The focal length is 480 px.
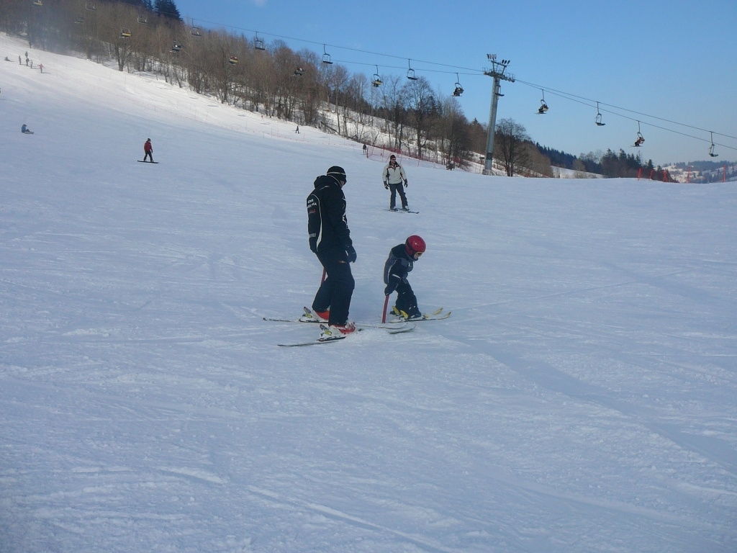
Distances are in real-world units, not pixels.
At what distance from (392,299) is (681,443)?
426 centimetres

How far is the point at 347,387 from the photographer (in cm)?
389

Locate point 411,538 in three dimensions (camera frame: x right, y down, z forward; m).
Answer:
(0.20, 1.22, 2.25)

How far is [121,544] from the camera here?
2.08m

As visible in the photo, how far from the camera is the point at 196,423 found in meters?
3.17

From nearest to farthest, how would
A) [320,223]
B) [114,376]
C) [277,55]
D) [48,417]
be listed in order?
[48,417]
[114,376]
[320,223]
[277,55]

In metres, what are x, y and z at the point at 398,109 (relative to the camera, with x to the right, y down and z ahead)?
(4.36, -24.45, 70.62)

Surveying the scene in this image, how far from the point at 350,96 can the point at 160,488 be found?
272ft

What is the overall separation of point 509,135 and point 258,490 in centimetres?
6987

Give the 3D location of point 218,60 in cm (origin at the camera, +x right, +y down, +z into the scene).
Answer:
(-2100, -3016, 6762)

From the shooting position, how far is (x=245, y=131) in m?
40.3

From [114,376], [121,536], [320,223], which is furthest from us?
[320,223]

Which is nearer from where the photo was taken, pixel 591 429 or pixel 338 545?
pixel 338 545

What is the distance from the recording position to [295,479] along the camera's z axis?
262 centimetres

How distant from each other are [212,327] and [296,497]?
10.2 feet

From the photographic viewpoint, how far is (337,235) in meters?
5.04

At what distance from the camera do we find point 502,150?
2707 inches

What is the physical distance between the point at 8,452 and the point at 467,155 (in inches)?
2940

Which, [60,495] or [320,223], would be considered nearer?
[60,495]

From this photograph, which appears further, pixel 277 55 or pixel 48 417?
pixel 277 55

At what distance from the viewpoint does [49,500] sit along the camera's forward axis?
229 centimetres

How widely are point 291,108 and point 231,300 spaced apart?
6562 centimetres

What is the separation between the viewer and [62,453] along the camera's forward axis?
2643mm
